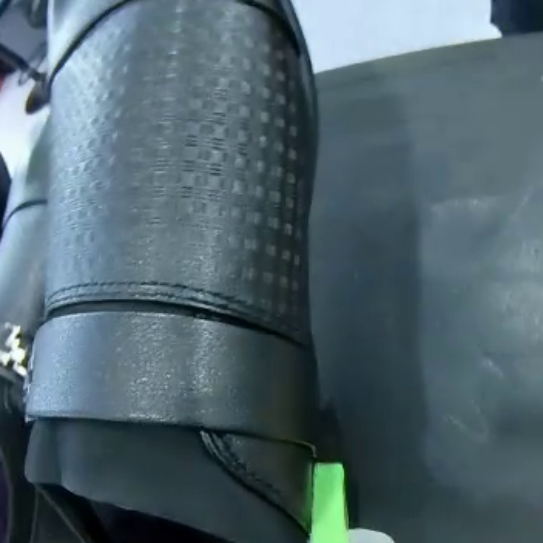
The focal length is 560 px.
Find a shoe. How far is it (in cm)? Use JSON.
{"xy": [184, 227], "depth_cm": 10.8}
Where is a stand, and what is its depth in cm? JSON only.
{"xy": [485, 304], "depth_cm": 22.0}
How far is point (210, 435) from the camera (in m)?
0.104
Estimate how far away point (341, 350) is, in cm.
24.8
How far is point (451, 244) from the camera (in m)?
0.226
